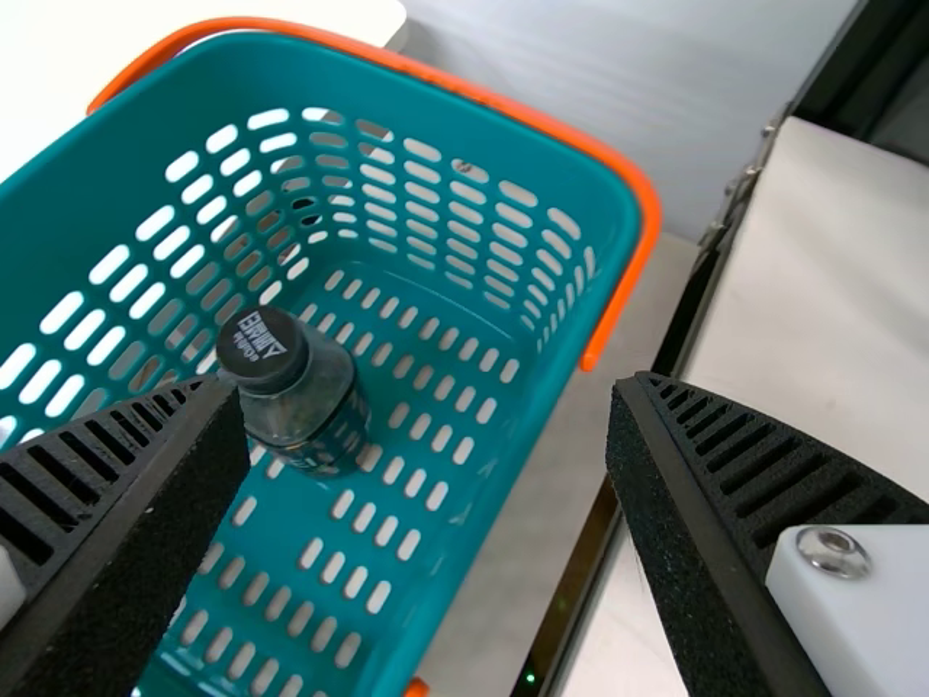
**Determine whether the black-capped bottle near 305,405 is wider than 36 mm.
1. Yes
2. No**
1. Yes

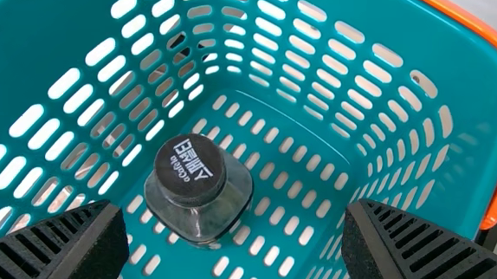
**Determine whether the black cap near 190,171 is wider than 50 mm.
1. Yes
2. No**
2. No

